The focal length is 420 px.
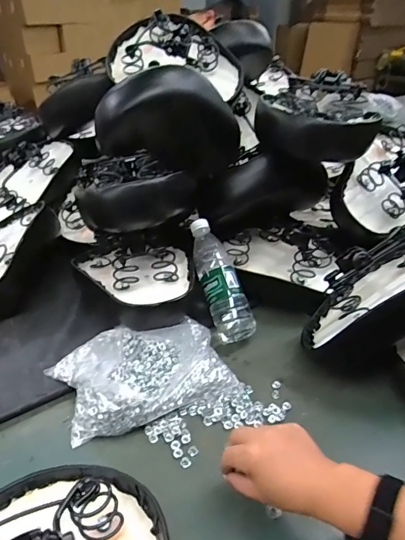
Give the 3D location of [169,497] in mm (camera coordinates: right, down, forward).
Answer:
(-39, 270, 475)

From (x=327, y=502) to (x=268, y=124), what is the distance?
593 millimetres

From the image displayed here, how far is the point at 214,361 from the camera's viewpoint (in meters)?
0.620

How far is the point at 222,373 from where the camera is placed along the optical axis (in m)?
0.611

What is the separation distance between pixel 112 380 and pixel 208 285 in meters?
0.235

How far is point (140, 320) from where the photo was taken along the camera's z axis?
660mm

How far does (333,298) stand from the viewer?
0.671 metres

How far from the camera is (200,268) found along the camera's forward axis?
0.752 metres

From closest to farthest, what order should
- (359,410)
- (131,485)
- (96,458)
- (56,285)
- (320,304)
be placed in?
1. (131,485)
2. (96,458)
3. (359,410)
4. (320,304)
5. (56,285)

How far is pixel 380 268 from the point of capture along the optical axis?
72.2cm

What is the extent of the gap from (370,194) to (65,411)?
661 mm

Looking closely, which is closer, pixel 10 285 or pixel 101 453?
pixel 101 453

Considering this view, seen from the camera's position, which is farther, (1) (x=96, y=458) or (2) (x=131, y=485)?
(1) (x=96, y=458)

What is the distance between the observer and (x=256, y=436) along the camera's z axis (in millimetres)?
416

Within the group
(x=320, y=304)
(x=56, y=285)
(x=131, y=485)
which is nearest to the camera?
(x=131, y=485)

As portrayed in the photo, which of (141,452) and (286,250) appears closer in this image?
(141,452)

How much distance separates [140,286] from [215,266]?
137 millimetres

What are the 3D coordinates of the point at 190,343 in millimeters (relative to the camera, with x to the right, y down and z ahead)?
(-19, 115, 640)

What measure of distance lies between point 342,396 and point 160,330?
29.4 centimetres

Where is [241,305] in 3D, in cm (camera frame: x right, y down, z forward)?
(6.5, 6.1, 69.9)

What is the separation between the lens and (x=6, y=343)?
67.7cm

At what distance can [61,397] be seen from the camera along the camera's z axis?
0.598 m

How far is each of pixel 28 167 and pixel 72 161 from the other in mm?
105
